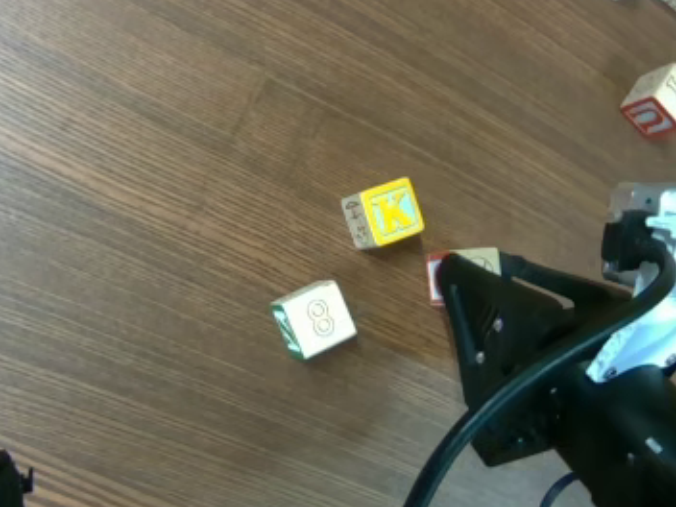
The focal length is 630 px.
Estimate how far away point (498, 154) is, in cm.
37.7
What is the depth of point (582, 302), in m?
0.293
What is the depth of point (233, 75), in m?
0.330
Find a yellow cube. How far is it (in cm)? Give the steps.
Location: (385, 217)
Edges: (348, 226), (415, 203)
Size in pixels = sqrt((415 - 348)^2 + (226 - 203)^2) = 71 px
Physical size: about 3.8 cm
Distance from the camera = focal length * physical size / size in pixels = 630 * 3.8 / 71 = 33.7 cm
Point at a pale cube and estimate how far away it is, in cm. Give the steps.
Location: (312, 313)
Edges: (300, 291), (327, 349)
Size in pixels = sqrt((327 - 300)^2 + (349 - 291)^2) = 64 px
Physical size: about 3.1 cm
Distance from the camera = focal length * physical size / size in pixels = 630 * 3.1 / 64 = 30.5 cm
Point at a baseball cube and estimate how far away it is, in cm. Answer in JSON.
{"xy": [661, 100], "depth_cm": 38.1}
